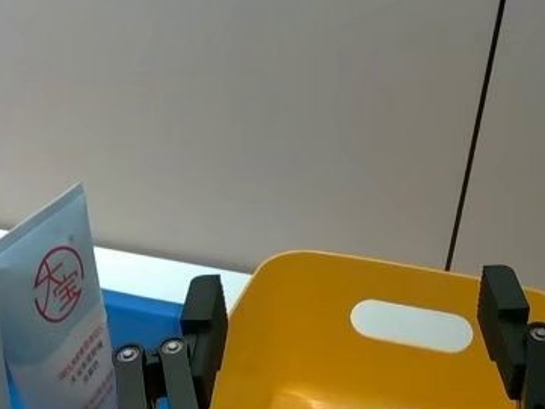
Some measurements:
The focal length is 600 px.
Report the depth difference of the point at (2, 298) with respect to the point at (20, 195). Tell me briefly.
Just about -34.2 cm.
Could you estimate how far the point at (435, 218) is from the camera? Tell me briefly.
49.6 cm.
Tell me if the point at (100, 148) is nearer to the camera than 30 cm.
nope
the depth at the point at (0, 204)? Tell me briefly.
60.9 cm or so.
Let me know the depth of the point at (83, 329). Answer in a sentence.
The depth is 30.9 cm.
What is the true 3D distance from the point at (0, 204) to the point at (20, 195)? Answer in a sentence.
It comes to 2.8 cm.
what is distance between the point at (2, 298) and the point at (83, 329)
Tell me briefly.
About 6.2 cm.
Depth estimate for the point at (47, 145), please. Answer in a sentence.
The point at (47, 145) sits about 55.9 cm away.
